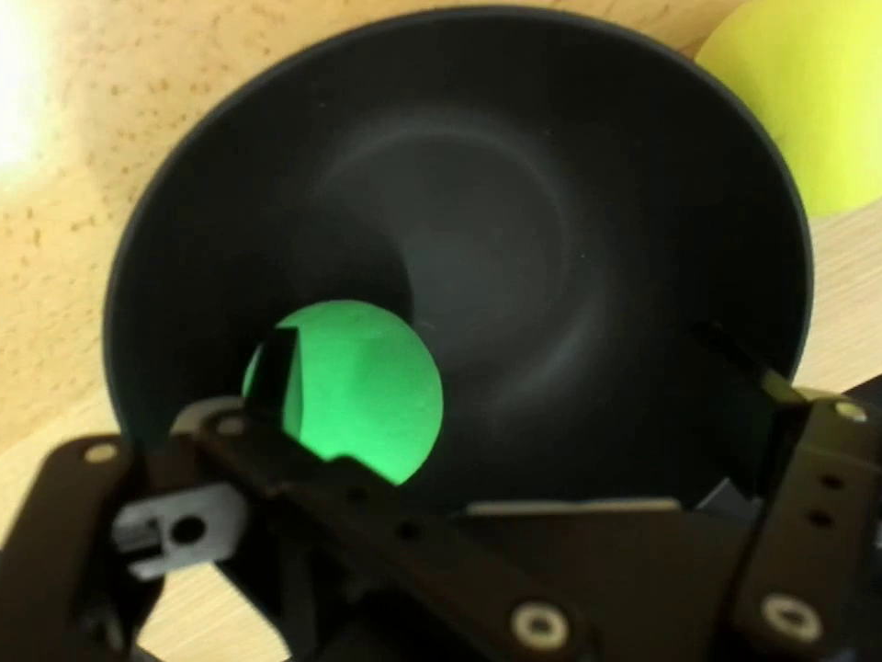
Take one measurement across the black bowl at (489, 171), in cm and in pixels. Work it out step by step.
Physical size ≈ 15.0 cm
Edges: (151, 185), (806, 325)
Size in pixels = √((806 − 151)² + (325 − 185)²) = 670 px
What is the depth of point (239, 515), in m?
0.111
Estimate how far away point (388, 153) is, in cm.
19.7
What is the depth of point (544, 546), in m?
0.090
